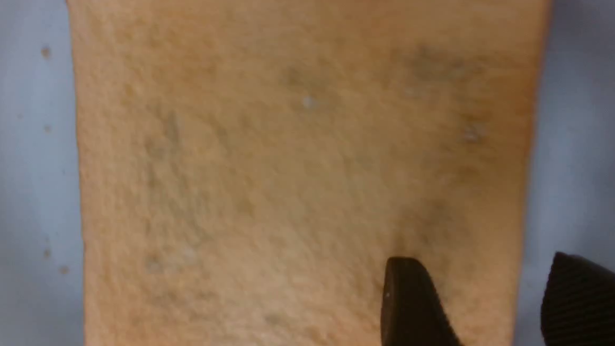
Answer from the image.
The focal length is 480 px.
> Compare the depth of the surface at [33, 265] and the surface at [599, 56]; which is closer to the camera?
The surface at [599, 56]
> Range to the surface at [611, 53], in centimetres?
11.5 centimetres
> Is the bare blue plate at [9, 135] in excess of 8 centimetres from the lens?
Yes
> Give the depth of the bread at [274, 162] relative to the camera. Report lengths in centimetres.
11.5 centimetres
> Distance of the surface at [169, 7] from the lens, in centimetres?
11.1 centimetres
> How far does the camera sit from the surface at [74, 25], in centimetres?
11.5 centimetres
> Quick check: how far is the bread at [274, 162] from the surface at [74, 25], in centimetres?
5.9 centimetres
